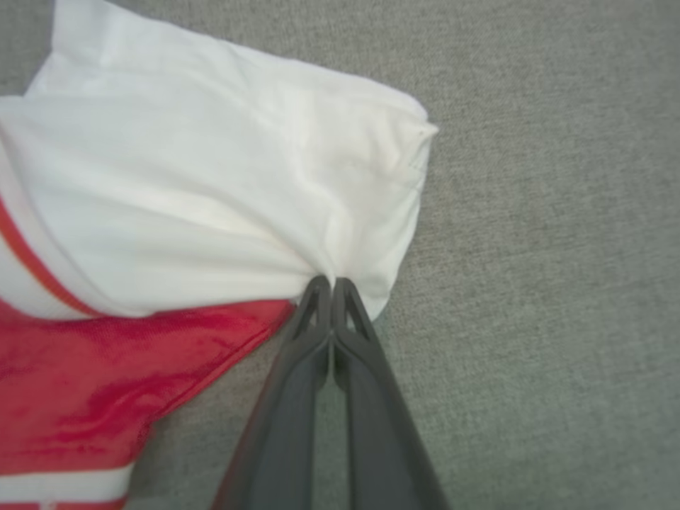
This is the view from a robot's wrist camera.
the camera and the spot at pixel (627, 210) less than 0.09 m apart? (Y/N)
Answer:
N
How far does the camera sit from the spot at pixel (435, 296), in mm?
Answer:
102 mm
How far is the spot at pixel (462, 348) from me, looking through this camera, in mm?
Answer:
101 mm
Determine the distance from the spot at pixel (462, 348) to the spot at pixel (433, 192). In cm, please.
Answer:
4.6 cm
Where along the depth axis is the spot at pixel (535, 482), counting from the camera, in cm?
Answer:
9.8 cm
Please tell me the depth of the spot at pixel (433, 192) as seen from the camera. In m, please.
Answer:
0.106 m
